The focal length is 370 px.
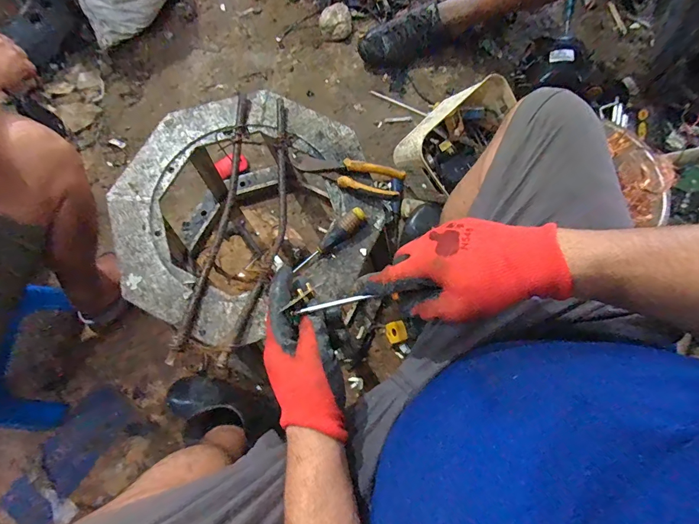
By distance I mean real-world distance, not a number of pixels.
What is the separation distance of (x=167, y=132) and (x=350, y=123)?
0.54 m

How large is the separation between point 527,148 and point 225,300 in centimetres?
43.8

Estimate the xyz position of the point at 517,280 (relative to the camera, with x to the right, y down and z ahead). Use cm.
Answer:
(13.0, 1.4, 28.8)

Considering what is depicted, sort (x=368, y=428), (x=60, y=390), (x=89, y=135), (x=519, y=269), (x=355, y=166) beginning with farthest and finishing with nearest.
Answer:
(x=89, y=135) > (x=60, y=390) > (x=355, y=166) > (x=368, y=428) > (x=519, y=269)

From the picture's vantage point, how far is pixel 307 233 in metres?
0.90

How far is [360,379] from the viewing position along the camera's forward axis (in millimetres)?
828

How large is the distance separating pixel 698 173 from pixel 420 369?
3.123 feet

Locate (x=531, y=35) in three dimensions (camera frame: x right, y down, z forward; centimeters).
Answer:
(52.4, -65.3, 107.5)

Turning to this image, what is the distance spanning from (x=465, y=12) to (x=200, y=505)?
3.593ft

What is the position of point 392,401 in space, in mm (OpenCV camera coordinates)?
(45, 145, 390)

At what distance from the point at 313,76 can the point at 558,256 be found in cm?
95.0

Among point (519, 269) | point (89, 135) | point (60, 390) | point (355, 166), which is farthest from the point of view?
point (89, 135)

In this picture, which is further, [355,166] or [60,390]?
[60,390]

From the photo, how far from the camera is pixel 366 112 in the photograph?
102.1 centimetres

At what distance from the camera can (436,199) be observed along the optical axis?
88.2 cm

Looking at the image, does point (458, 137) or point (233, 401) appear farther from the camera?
point (458, 137)

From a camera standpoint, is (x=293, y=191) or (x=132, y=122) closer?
(x=293, y=191)

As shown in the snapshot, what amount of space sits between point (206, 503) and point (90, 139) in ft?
3.43

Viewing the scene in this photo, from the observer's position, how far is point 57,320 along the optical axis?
32.79 inches

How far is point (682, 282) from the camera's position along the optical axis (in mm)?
270

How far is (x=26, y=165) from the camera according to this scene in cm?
51.0

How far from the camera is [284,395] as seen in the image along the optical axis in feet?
1.14

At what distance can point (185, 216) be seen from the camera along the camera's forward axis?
0.93 m
